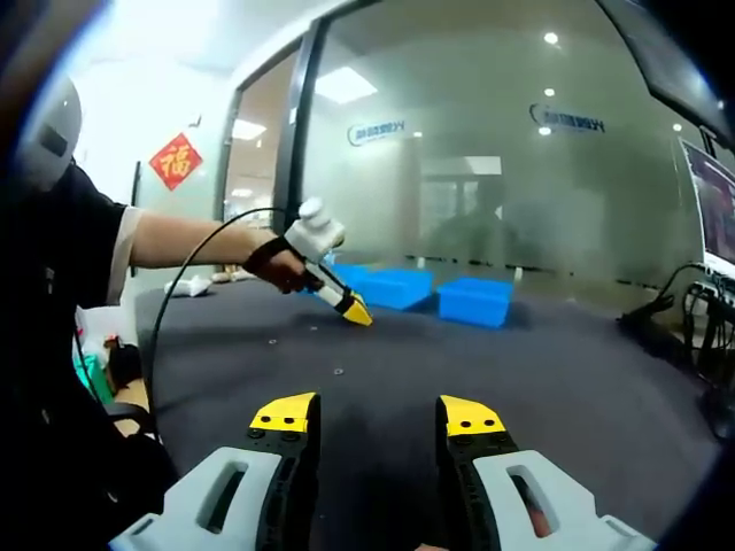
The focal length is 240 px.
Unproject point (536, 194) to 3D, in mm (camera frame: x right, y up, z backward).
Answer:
(422, 238, -520)

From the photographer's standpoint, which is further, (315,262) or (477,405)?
(315,262)

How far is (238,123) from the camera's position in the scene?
55.27 inches

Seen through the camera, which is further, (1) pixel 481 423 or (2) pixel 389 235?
(2) pixel 389 235

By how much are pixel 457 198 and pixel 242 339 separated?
0.634 metres

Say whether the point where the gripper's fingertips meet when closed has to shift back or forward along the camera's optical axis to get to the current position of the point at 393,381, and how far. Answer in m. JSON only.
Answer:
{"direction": "forward", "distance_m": 0.086}

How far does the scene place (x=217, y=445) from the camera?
10.7 cm

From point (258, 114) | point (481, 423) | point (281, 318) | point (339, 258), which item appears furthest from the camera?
point (258, 114)

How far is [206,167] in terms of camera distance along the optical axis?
4.324 feet

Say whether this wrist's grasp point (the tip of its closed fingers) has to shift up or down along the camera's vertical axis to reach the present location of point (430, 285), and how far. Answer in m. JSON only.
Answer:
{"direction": "up", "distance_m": 0.051}

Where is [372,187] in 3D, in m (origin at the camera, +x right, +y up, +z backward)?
(-0.022, 0.330, -0.793)

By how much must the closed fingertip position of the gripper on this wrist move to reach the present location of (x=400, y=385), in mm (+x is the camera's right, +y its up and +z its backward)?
(8, -37, -80)

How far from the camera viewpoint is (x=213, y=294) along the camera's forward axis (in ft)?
1.659

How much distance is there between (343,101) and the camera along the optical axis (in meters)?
0.798

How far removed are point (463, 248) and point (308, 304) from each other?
1.484 ft

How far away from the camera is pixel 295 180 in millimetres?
975

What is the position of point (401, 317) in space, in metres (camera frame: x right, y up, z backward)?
(0.038, -0.058, -0.411)

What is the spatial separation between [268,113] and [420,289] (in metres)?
1.721

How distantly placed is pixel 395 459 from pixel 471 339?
0.748 ft

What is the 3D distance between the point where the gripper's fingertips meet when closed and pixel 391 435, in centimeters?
5.1

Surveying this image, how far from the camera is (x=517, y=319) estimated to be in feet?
1.287

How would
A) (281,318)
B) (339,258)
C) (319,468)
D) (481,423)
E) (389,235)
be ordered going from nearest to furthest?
(481,423) → (319,468) → (281,318) → (389,235) → (339,258)

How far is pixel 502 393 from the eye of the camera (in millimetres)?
184

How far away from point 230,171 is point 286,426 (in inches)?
79.11

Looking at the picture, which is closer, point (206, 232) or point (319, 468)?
point (319, 468)

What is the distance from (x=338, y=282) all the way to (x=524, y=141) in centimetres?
62.6

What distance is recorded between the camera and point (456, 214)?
2.157 ft
